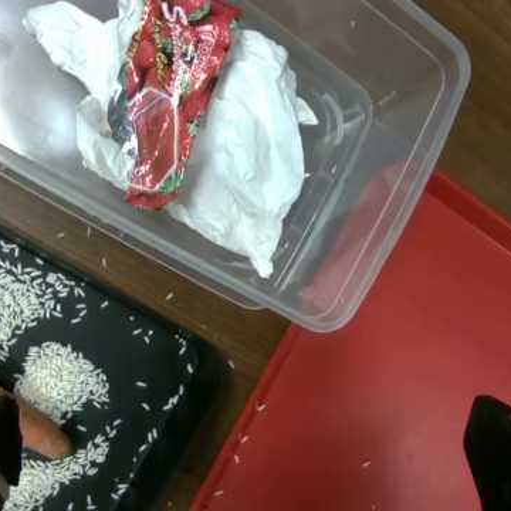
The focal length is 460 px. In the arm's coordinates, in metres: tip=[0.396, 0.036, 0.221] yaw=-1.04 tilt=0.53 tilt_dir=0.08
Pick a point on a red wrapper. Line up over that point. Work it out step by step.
Red wrapper: pixel (168, 100)
Spot straight below the gripper: (161, 310)
Offset right in the image: about -0.001 m
Offset up in the image: about 0.131 m
Image right, in the arm's axes = (cos(yaw), sin(yaw)) = (cos(-1.04), sin(-1.04)) = (0.506, -0.862)
Image up, in the arm's axes = (-sin(yaw), cos(yaw)) = (0.862, 0.506)
Move = offset right * image right + offset up * image up = -0.001 * (0.506, -0.862) + 0.131 * (0.862, 0.506) = (0.112, 0.067) m
New position = tip + move = (0.396, 0.036) + (0.112, 0.067) = (0.508, 0.103) m
Length of the move = sqrt(0.112^2 + 0.067^2) = 0.131 m
Lined up already (within 0.02 m)? 0.131 >= 0.02, so no
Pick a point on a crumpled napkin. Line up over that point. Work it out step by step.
Crumpled napkin: pixel (246, 158)
Spot straight below the gripper: (161, 310)
Offset right in the image: about 0.052 m
Offset up in the image: about 0.102 m
Image right, in the arm's axes = (cos(yaw), sin(yaw)) = (cos(-1.04), sin(-1.04)) = (0.506, -0.862)
Image up, in the arm's axes = (-sin(yaw), cos(yaw)) = (0.862, 0.506)
Move = offset right * image right + offset up * image up = 0.052 * (0.506, -0.862) + 0.102 * (0.862, 0.506) = (0.114, 0.007) m
New position = tip + move = (0.396, 0.036) + (0.114, 0.007) = (0.510, 0.043) m
Length of the move = sqrt(0.114^2 + 0.007^2) = 0.114 m
Lined up already (within 0.02 m)? 0.114 >= 0.02, so no
